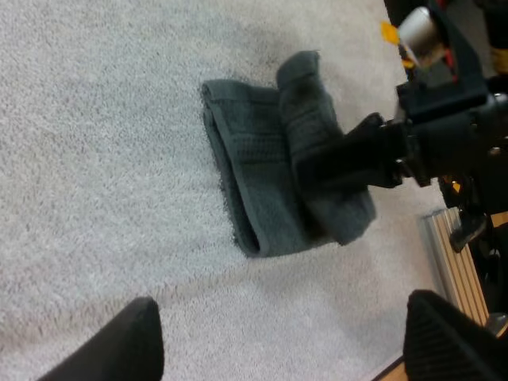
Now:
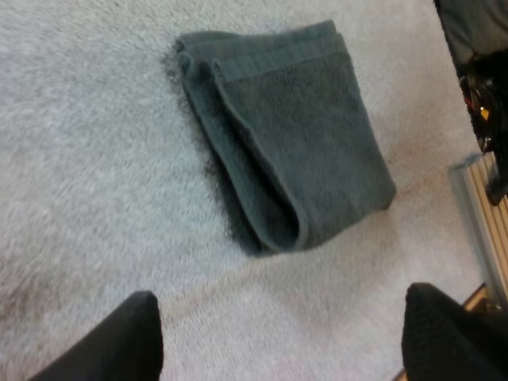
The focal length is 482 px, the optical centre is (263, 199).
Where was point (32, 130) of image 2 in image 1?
[92, 137]
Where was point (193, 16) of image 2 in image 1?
[213, 69]
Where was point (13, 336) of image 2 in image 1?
[66, 287]
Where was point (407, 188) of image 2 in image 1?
[378, 227]
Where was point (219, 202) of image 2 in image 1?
[225, 213]
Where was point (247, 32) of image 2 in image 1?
[254, 85]
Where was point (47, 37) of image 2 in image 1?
[106, 71]
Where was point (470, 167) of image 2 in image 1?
[435, 218]
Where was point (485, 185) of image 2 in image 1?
[448, 233]
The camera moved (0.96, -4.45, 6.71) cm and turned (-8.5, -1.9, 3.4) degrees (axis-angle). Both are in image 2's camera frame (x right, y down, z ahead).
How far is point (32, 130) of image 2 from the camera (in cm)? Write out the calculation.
Same point in image 1: (92, 137)
Lens distortion: small
Without the rotation = (92, 137) rotated by (8.5, 1.9, -3.4) degrees = (100, 74)
Parallax in x = 100 - 32 = 68 px
Pixels from centre = 100 - 263 = -163 px
Depth = (focal length · move right - pixels from centre · move ahead) / parallax = (482 · 0.96 - (-163) · 6.71) / 68 = (462.72 - (-1093.73)) / 68 = 1556.45 / 68 = 22.9 cm
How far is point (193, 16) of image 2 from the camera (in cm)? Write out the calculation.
Same point in image 1: (213, 69)
Lens distortion: small
Without the rotation = (213, 69) rotated by (8.5, 1.9, -3.4) degrees = (217, -8)
Parallax in x = 217 - 193 = 24 px
Pixels from centre = 217 - 263 = -46 px
Depth = (focal length · move right - pixels from centre · move ahead) / parallax = (482 · 0.96 - (-46) · 6.71) / 24 = (462.72 - (-308.66)) / 24 = 771.38 / 24 = 32.1 cm
